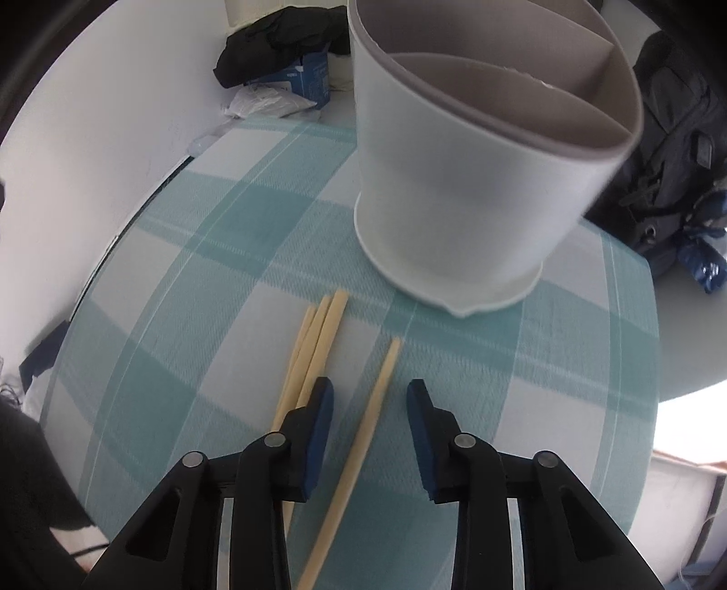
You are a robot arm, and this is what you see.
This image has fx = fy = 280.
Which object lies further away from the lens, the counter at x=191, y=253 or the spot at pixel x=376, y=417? The counter at x=191, y=253.
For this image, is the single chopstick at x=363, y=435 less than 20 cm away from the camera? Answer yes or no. Yes.
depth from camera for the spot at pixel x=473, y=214 8.1 cm.
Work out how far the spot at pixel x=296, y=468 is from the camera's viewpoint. 6.4 cm.
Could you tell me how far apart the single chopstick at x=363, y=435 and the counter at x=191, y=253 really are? 15.5 cm.
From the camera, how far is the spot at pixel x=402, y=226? 10.5 cm.
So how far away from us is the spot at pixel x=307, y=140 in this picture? 20.5 cm.
